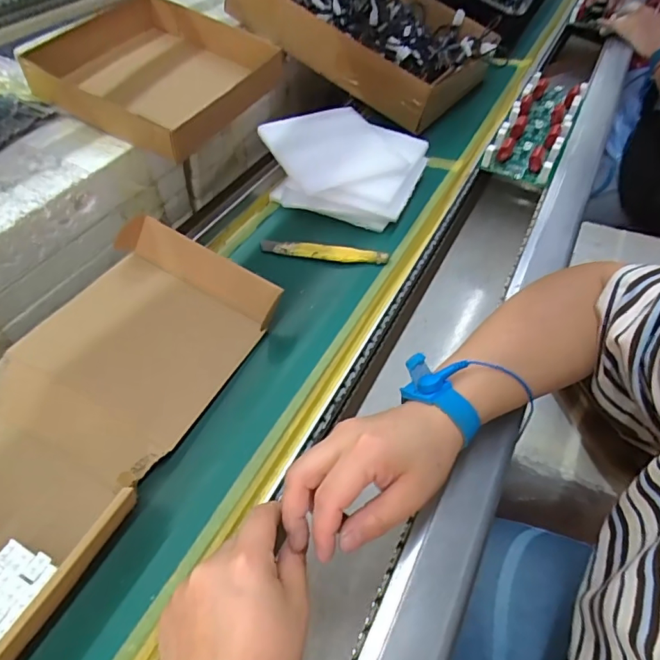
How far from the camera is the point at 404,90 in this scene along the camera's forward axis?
648mm

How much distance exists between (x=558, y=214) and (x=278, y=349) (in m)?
0.371

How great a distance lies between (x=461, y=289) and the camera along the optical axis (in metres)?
0.641

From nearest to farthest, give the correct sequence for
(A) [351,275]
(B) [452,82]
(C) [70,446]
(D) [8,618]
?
1. (D) [8,618]
2. (C) [70,446]
3. (A) [351,275]
4. (B) [452,82]

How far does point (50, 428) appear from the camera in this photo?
1.159 ft

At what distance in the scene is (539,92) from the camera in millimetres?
780

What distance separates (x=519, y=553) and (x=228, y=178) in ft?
1.978

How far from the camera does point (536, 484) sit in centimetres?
63.3

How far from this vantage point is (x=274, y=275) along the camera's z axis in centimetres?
49.3

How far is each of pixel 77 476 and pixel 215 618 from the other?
163 millimetres

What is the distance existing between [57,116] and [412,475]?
55.8 cm

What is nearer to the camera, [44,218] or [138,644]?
[138,644]

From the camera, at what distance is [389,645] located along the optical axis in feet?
0.958

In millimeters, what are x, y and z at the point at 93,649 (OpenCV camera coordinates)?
(-138, 186, 284)

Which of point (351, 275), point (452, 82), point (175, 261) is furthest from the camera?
point (452, 82)

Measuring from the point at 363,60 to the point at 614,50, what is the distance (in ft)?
1.815

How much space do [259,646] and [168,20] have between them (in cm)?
70.9

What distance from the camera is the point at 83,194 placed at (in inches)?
20.30

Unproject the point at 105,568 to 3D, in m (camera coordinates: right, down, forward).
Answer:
(-0.142, 0.151, 0.308)

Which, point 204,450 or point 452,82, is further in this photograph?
point 452,82

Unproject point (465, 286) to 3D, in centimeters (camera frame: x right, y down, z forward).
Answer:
(18.0, -5.7, 64.7)

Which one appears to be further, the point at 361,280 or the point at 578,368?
the point at 361,280

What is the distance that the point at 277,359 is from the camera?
43.3cm
